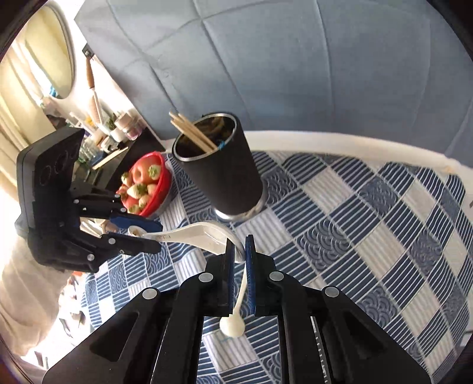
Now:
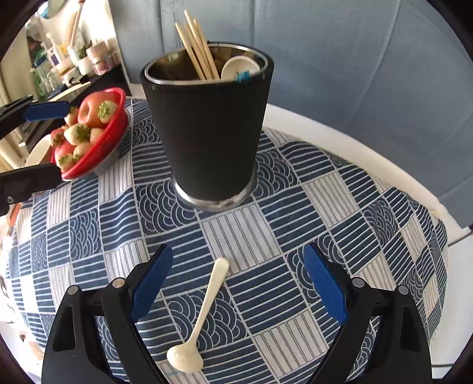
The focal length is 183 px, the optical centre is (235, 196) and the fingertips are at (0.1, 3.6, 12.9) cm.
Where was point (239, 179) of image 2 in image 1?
[251, 197]
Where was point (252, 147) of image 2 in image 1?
[253, 177]
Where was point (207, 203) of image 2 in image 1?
[237, 216]
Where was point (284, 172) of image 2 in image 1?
[286, 182]
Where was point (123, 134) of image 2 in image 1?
[170, 184]
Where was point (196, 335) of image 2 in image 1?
[238, 306]
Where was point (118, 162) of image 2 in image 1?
[171, 203]
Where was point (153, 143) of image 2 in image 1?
[193, 185]
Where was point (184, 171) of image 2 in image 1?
[215, 201]
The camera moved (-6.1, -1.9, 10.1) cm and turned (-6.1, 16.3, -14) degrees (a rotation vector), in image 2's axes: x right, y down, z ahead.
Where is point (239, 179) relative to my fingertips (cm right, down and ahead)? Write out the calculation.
Match in image 1: (251, 197)
Lens distortion: small
Corrected for the turn = (251, 197) rotated by (6.1, -16.3, 14) degrees = (201, 175)
Disparity in x = 201 - 239 = -38 px
Pixels from centre = 201 - 235 = -34 px
Depth = (focal length · move right - pixels from centre · move ahead) / disparity = (183 · (-6.1) - (-34) · 10.1) / (-38) = (-1116.3 - (-343.4)) / (-38) = -772.9 / (-38) = 20.3 cm
Right of the camera = (x - centre x) · depth / focal length = (239 - 235) · 20.3 / 183 = 0.4 cm
Down from the camera = (y - centre y) · depth / focal length = (179 - 196) · 20.3 / 183 = -1.9 cm
From the fingertips = (right, down, depth) - fingertips = (0.4, -1.9, 20.3) - (0.1, 3.6, 12.9) = (0.3, -5.5, 7.4) cm
Between the fingers? no
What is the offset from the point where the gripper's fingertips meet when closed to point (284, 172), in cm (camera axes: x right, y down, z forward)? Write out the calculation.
Match in image 1: (286, 182)
Lens distortion: small
Corrected for the turn = (286, 182) rotated by (6.1, -16.3, 14) degrees = (238, 169)
Disparity in x = 238 - 284 = -46 px
Pixels from centre = 238 - 235 = 3 px
Depth = (focal length · move right - pixels from centre · move ahead) / disparity = (183 · (-6.1) - 3 · 10.1) / (-46) = (-1116.3 - 30.3) / (-46) = -1146.6 / (-46) = 24.9 cm
Right of the camera ≈ 6.8 cm
Down from the camera ≈ -3.4 cm
From the fingertips = (right, down, depth) - fingertips = (6.8, -3.4, 24.9) - (0.1, 3.6, 12.9) = (6.7, -7.0, 12.0) cm
Between the fingers? no
